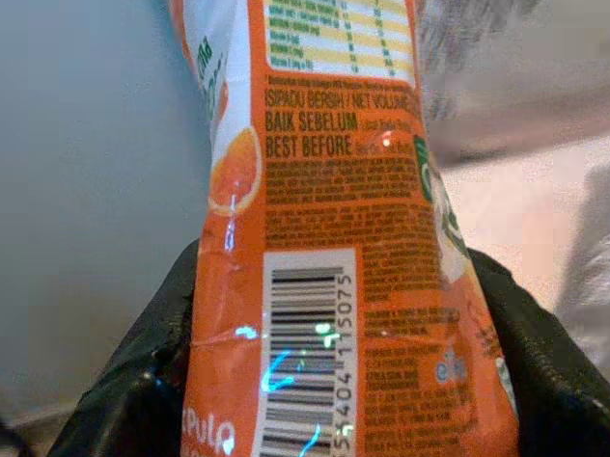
Find the depth of the spot at pixel 438,265. Answer in cm.
Answer: 6.2 centimeters
please estimate depth for the spot at pixel 531,331
Answer in cm.
Answer: 6.5 centimeters
How far does the spot at pixel 321,74 lie from the point of view of this shot (cm)?
Answer: 6.4 centimeters
